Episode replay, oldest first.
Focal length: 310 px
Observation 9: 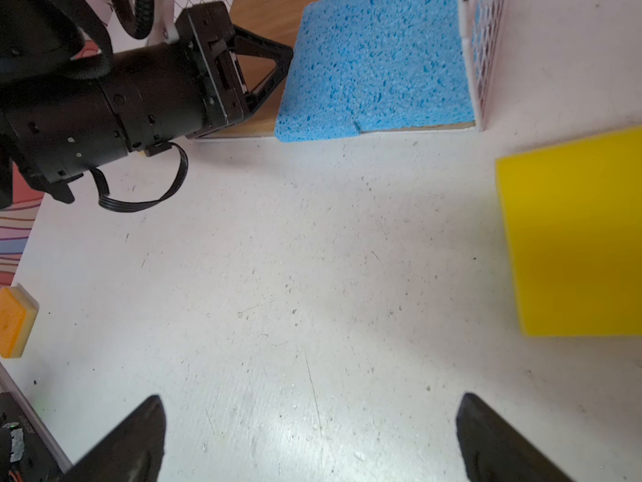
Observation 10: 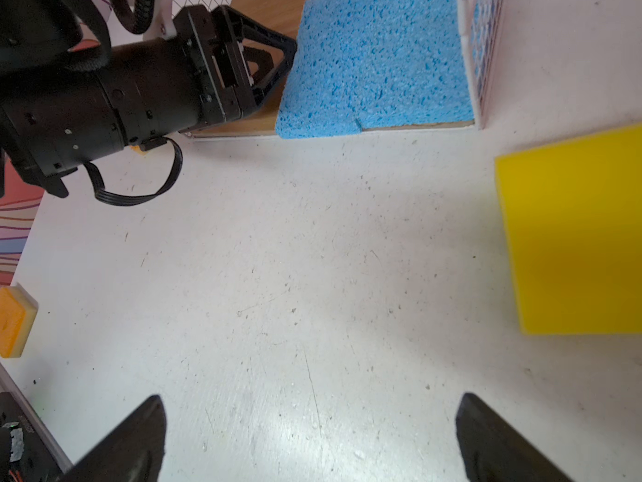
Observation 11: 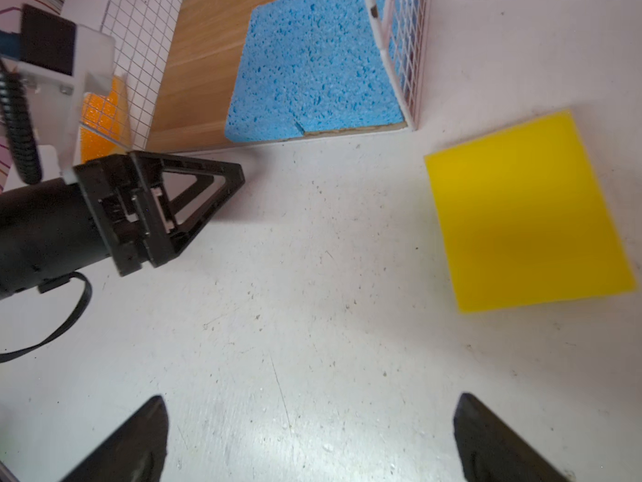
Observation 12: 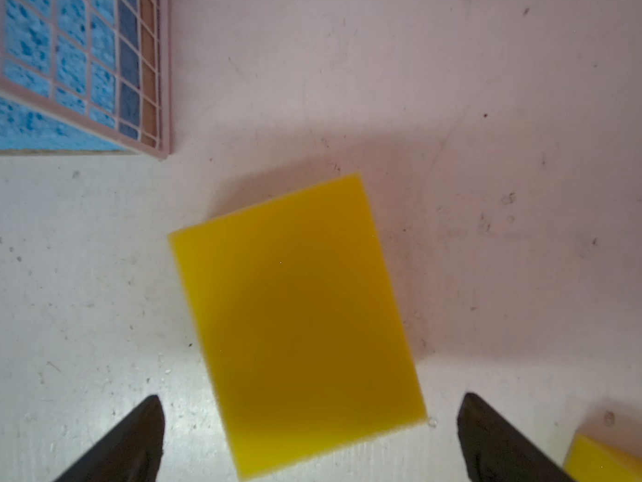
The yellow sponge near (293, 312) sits 111 mm from the camera.
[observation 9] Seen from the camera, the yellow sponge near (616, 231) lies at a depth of 141 mm.
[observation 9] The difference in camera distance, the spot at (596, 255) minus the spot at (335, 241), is -96 mm.
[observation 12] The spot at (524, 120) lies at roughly 138 mm from the camera.
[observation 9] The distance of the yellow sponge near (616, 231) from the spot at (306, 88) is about 210 mm.
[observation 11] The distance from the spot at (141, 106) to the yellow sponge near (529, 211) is 425 mm.
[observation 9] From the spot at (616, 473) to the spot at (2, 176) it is 325 mm.
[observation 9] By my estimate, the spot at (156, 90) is 190 mm from the camera.
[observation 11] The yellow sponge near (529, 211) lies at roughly 156 mm from the camera.
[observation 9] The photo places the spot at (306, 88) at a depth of 251 mm.
